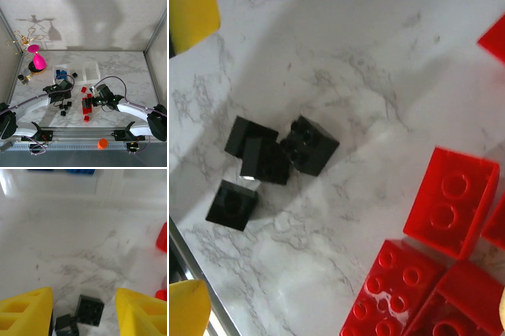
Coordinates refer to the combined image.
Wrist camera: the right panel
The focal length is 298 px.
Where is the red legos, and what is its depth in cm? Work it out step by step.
Location: (454, 199)
Edges: (434, 247), (470, 156)
Size in the image = sqrt((470 - 434)^2 + (247 - 156)^2) = 98 px
True size ≈ 4.7 cm
Distance = focal length * true size / size in the image = 298 * 4.7 / 98 = 14.3 cm
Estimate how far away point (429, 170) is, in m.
0.150
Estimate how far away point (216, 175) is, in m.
0.300
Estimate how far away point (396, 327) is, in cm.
14.8
